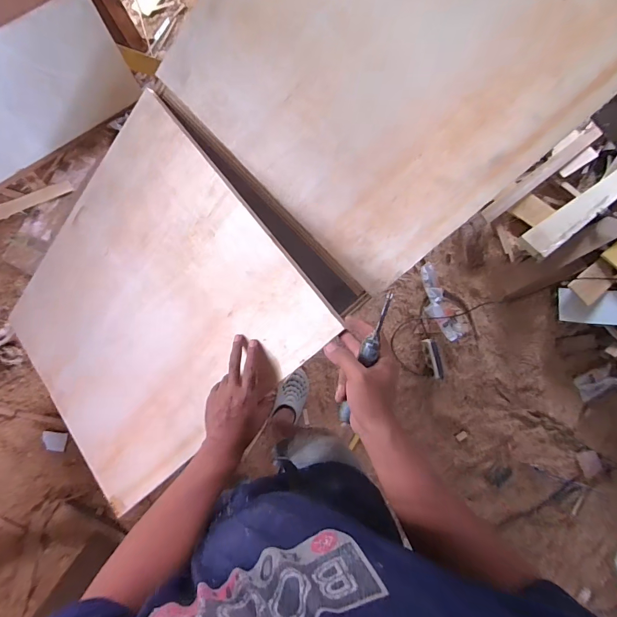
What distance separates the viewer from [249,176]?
2.192ft

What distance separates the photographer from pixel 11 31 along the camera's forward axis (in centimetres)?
109.1

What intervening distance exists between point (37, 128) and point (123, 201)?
3.166 ft

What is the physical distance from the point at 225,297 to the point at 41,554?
4.848ft

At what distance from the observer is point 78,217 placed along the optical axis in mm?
765

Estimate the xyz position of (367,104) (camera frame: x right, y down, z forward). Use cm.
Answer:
(9.2, -33.5, 59.7)

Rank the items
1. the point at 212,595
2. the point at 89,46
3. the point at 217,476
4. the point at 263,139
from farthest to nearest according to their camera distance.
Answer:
the point at 89,46 > the point at 263,139 > the point at 217,476 > the point at 212,595

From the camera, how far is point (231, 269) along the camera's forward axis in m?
0.62

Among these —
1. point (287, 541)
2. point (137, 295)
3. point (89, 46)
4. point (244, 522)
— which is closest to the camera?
point (287, 541)

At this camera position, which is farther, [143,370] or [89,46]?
[89,46]

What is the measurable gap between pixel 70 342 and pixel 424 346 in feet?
4.34

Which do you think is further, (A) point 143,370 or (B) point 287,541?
(A) point 143,370

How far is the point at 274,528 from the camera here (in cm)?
39.7

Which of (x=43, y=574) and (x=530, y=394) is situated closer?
(x=43, y=574)

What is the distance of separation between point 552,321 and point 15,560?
2.43 meters

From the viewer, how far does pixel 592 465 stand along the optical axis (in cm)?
169.5

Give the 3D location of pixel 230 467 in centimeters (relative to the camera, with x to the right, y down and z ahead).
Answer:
(-12.1, 23.7, 54.5)

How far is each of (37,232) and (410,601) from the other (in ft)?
5.40

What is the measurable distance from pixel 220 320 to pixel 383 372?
0.31m

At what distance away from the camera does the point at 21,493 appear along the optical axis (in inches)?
51.09

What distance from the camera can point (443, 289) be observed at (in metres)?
1.70

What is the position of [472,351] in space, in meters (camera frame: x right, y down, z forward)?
(0.700, 0.180, 1.653)

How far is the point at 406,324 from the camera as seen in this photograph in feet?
5.34
